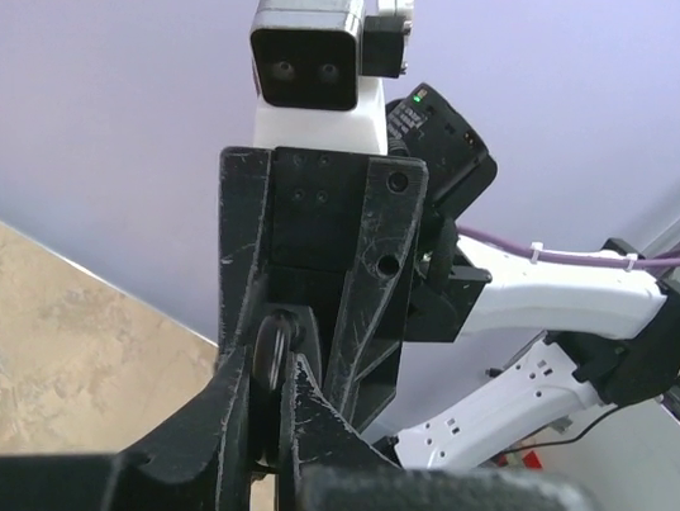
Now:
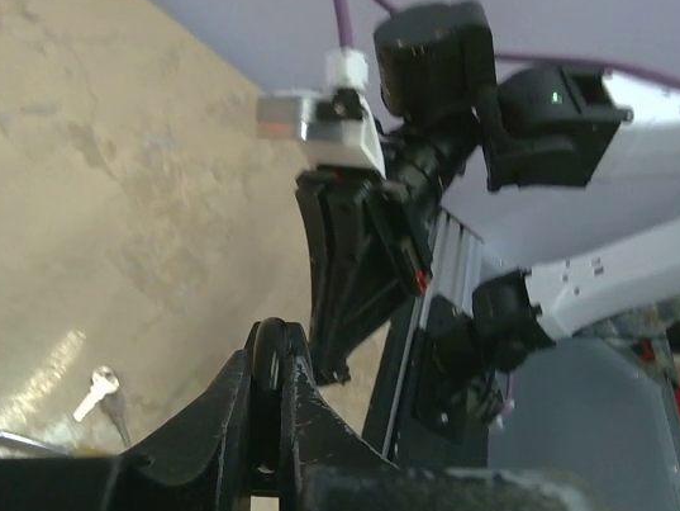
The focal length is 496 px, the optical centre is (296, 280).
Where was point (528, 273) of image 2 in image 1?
[396, 439]
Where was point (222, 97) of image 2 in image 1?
[57, 295]
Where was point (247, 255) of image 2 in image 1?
hidden
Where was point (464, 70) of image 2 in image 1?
moved
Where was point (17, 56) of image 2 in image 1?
out of view
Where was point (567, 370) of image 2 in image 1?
hidden
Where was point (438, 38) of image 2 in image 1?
moved
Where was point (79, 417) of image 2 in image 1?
out of view
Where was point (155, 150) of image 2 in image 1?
out of view
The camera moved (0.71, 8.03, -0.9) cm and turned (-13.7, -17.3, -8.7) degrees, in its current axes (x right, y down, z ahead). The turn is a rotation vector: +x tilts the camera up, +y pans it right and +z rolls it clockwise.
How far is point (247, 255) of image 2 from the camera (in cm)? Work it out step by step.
Same point in image 1: hidden, so can't triangulate
Depth ≈ 53.5 cm
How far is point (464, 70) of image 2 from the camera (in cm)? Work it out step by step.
Same point in image 1: it moved, so can't triangulate
Depth ≈ 30.3 cm
